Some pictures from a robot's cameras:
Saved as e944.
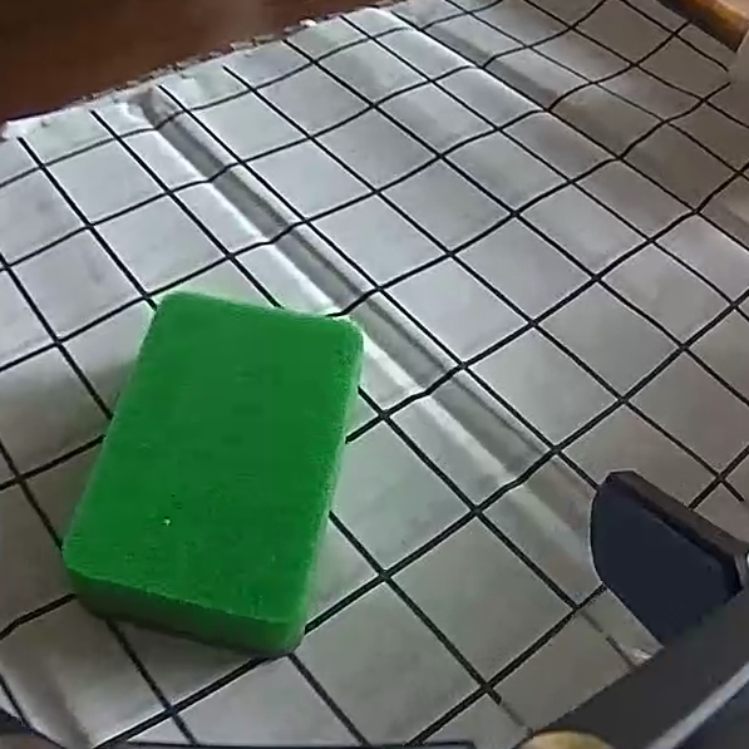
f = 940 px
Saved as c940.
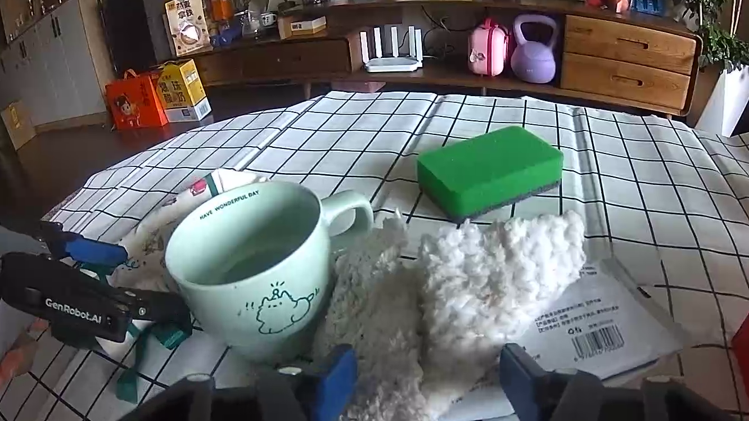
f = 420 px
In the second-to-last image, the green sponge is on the left.
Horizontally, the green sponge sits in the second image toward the right.
